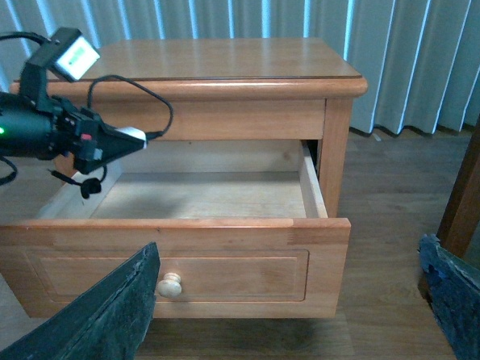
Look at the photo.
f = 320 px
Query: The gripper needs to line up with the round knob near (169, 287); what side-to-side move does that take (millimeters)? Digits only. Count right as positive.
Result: -100
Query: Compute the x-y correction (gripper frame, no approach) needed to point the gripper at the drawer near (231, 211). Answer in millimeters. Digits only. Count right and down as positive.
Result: -51, 225
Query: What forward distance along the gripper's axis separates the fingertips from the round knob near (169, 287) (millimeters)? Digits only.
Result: 152
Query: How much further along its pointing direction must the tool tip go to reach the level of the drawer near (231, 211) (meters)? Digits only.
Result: 0.333
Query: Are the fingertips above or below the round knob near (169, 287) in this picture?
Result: above
